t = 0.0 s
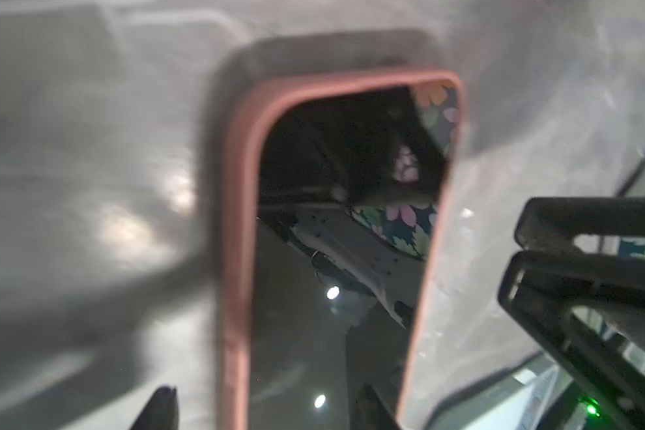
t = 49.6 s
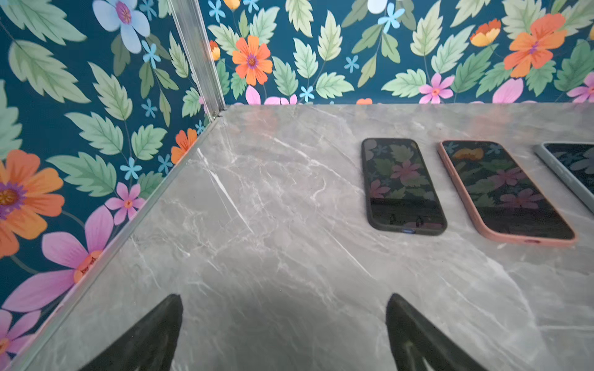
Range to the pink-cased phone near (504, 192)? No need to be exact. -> approx. 23 cm
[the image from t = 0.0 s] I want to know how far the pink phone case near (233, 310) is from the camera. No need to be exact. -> approx. 10 cm
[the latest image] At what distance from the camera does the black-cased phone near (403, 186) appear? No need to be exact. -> approx. 25 cm
